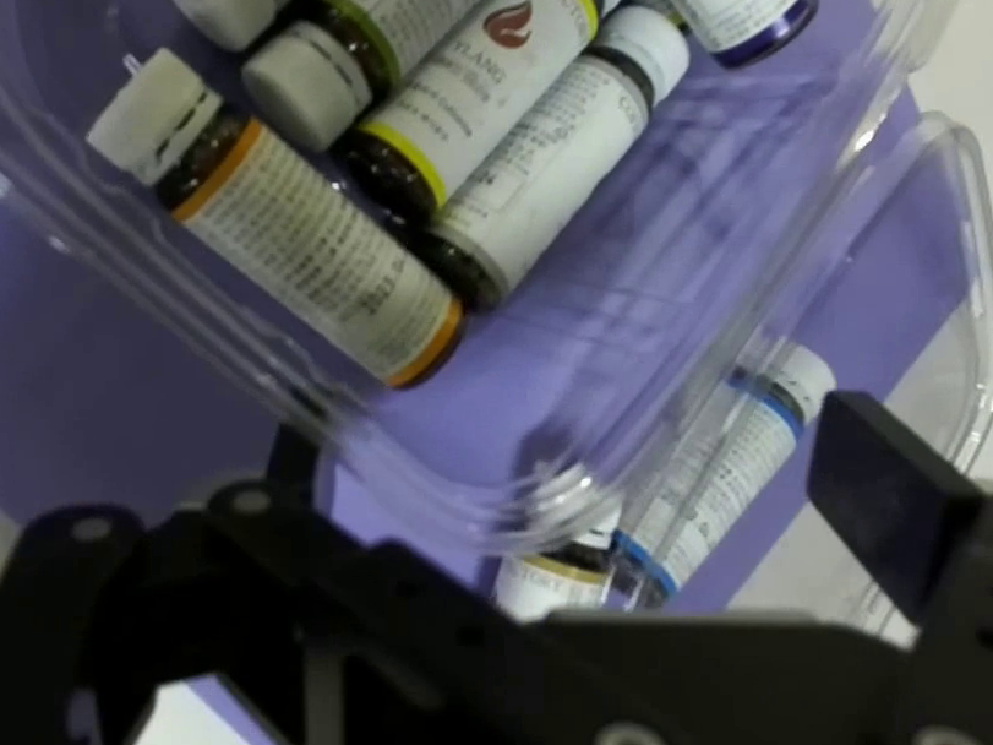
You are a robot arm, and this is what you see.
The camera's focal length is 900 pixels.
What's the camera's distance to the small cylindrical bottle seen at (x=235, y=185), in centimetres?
15.7 cm
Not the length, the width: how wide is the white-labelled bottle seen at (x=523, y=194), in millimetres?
21 mm
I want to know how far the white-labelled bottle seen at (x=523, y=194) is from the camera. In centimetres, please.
18.1 cm
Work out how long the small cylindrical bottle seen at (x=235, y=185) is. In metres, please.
0.079 m
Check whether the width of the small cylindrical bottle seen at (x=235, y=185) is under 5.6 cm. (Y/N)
Y
